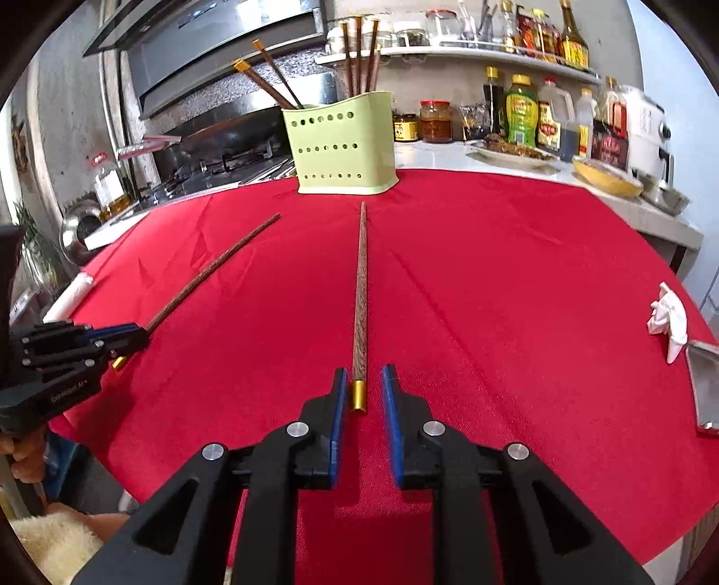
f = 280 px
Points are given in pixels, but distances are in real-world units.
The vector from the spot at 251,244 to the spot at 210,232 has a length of 4 inches.
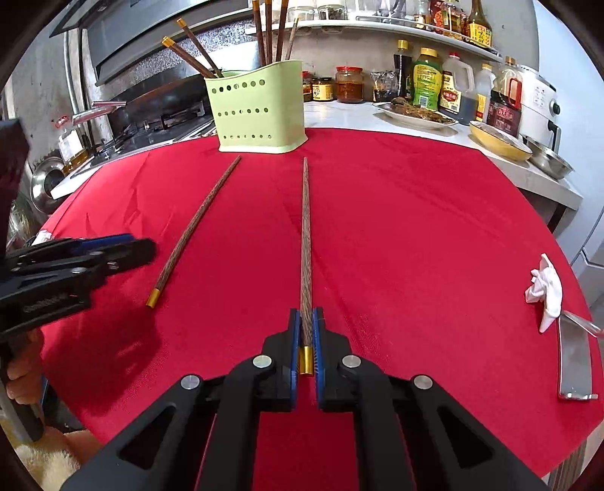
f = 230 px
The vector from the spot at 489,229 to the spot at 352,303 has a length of 7 inches.
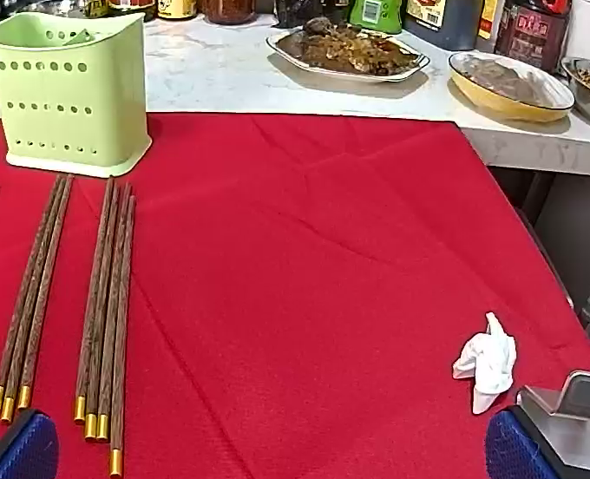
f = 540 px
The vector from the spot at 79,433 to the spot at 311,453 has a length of 5 inches.
